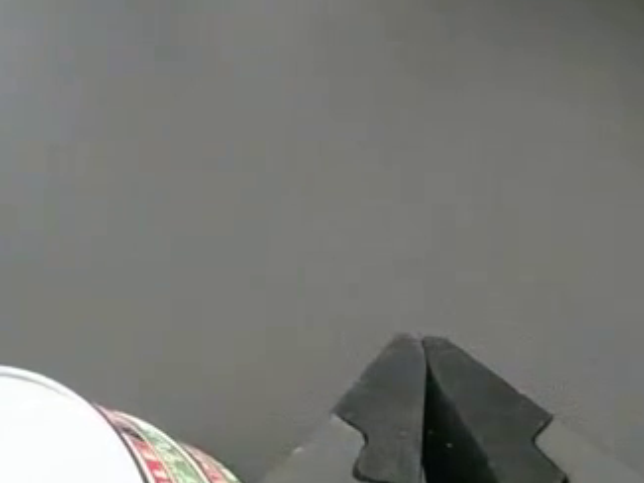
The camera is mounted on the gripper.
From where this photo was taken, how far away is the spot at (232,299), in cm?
18.8 cm
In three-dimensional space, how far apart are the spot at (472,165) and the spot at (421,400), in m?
0.124 m
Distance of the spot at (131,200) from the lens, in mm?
215 mm
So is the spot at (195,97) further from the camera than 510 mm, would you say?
no
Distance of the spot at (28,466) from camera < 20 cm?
yes
